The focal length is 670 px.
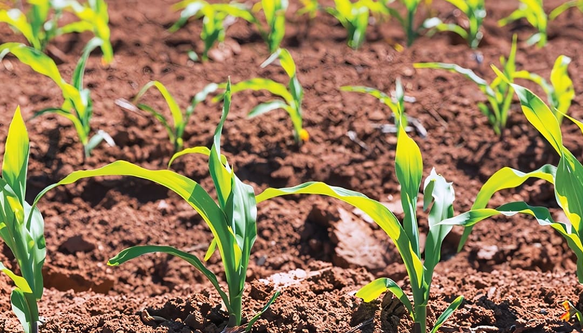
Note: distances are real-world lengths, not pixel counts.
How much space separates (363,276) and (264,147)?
0.88 meters

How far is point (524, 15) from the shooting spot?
4.07 metres

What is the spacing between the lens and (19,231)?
62.1 inches

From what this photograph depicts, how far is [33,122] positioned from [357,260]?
1.55 m

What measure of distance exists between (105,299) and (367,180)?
44.1 inches

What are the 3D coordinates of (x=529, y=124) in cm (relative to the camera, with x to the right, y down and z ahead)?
(102, -18, 287)

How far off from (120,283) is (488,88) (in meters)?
1.57

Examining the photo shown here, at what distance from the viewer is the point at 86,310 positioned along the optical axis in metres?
1.87

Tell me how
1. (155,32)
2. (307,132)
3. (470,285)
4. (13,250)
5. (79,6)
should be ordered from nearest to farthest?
(13,250) < (470,285) < (307,132) < (79,6) < (155,32)

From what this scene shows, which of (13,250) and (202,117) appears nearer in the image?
(13,250)

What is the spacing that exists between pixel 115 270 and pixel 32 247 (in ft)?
2.24

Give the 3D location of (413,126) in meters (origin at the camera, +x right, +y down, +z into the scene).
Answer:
(0.53, -0.18, 2.93)

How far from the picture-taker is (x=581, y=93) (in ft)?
10.2

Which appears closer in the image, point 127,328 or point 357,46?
point 127,328

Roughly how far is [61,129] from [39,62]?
0.45 metres

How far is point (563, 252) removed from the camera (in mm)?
2332

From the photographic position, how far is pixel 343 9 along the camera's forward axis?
3677 mm

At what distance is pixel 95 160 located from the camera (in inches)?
106

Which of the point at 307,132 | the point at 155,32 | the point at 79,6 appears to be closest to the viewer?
the point at 307,132

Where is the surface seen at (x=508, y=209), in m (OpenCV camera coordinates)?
(0.53, 0.10, 1.63)

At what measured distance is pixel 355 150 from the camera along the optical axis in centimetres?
279

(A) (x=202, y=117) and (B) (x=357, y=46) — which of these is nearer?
(A) (x=202, y=117)

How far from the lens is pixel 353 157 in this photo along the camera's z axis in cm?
273
